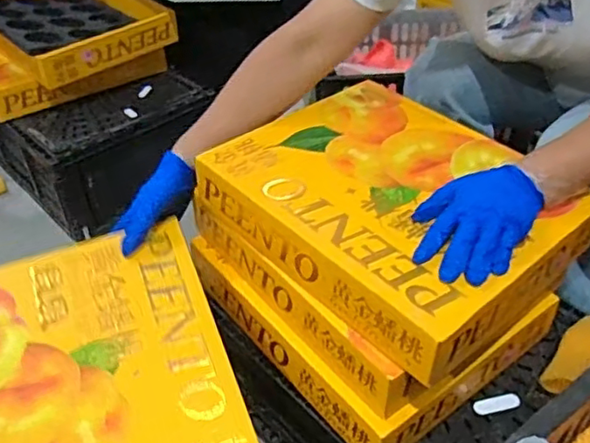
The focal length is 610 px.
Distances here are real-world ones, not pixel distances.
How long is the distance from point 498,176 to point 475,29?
28.0cm

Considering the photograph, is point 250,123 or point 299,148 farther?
point 250,123

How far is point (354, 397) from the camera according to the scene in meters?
0.690

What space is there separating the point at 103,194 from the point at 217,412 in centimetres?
80.2

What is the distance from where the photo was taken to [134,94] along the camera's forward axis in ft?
4.669

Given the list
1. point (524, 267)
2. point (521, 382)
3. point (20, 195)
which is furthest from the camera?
point (20, 195)

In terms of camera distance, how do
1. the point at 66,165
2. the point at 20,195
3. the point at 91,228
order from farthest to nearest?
the point at 20,195 → the point at 91,228 → the point at 66,165

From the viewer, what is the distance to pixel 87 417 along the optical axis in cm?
65.0

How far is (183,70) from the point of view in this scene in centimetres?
145.9

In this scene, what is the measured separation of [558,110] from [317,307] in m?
0.607

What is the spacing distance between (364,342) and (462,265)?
0.131 metres

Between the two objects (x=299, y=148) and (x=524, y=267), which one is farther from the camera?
(x=299, y=148)

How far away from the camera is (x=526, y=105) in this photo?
102.8 cm

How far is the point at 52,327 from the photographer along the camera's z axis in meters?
0.722

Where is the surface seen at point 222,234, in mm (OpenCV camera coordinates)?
(-98, 17, 827)

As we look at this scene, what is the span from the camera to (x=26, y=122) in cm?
137.8

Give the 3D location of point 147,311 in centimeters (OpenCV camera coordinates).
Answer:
(-17.9, 10.8, 74.0)

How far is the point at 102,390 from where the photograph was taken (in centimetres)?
66.9

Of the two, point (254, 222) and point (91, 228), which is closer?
point (254, 222)

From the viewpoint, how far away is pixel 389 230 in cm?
68.6

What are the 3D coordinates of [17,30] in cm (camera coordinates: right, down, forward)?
(-58.2, -40.1, 128.4)

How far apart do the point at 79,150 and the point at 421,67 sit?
2.294ft

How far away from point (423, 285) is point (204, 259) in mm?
364
